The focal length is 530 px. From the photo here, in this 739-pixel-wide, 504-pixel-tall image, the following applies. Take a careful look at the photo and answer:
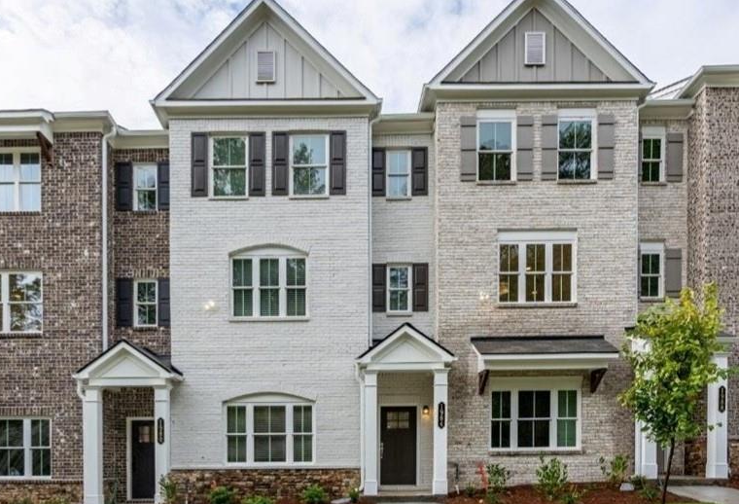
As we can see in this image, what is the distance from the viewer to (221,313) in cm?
1328

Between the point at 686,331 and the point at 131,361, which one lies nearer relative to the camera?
the point at 686,331

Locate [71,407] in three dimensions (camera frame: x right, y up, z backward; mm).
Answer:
(-7476, -3884, -13112)

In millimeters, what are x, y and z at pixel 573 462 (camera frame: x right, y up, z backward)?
(4914, -5086, -13421)

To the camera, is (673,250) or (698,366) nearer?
(698,366)

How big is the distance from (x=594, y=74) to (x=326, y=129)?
6.93m

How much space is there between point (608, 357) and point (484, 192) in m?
4.80

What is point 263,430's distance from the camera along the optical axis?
13.3m

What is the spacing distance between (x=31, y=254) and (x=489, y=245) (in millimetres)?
11710

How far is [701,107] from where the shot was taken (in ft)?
45.9

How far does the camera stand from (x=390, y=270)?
14.2m

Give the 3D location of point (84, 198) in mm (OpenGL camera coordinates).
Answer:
(-7355, 1366, -13289)

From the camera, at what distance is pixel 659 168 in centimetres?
1453

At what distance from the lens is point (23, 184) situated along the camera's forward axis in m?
13.3

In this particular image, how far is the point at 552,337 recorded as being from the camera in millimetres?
13636

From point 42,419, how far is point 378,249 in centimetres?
956

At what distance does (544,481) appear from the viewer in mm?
12540

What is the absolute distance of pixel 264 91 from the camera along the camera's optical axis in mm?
13307

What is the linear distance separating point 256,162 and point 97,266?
4872 millimetres

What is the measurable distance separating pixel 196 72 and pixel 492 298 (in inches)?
368

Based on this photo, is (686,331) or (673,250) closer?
(686,331)
